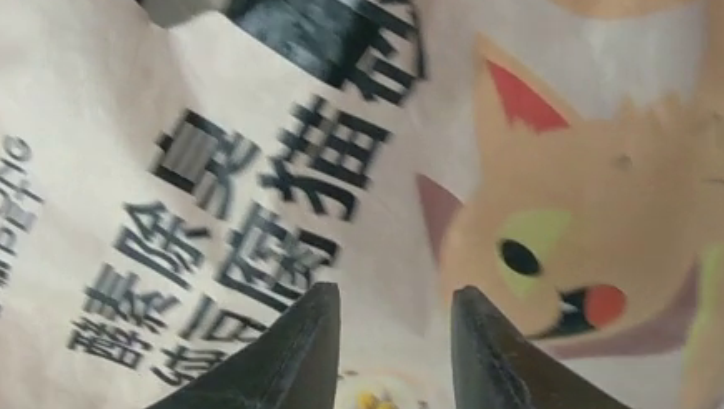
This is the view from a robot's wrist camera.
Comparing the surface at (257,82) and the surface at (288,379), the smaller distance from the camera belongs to the surface at (288,379).
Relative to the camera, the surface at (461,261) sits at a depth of 17 cm.
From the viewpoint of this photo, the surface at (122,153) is 16 cm away.
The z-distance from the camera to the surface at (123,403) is 18 cm.
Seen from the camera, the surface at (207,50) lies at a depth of 16 cm.
